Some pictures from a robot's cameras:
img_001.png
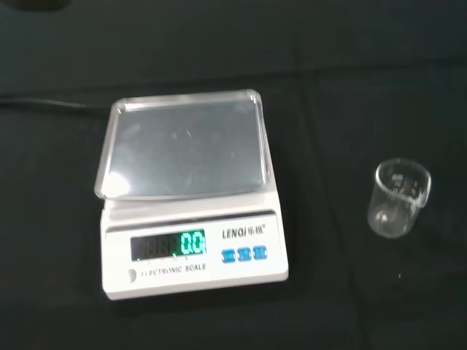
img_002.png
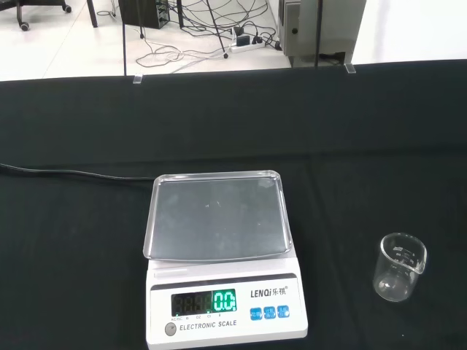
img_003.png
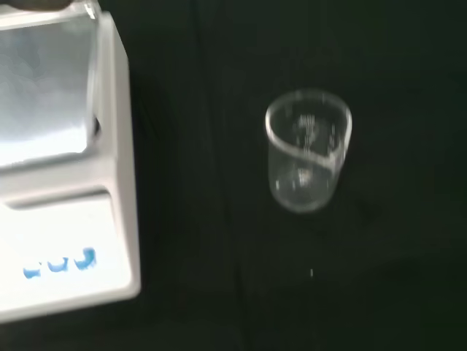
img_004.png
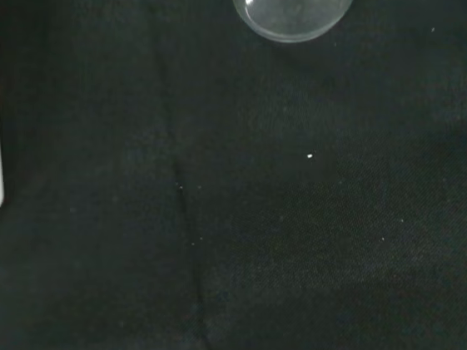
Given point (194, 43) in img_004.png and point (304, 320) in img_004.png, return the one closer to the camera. point (304, 320) in img_004.png
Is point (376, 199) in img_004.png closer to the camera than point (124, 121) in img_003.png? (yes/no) yes
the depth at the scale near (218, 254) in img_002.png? 552mm
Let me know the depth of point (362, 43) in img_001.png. 737mm
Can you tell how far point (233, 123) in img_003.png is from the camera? 376mm
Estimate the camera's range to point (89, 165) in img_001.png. 587mm
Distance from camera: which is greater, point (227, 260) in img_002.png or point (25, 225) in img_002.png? point (25, 225) in img_002.png
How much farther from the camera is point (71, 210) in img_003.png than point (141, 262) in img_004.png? 99mm
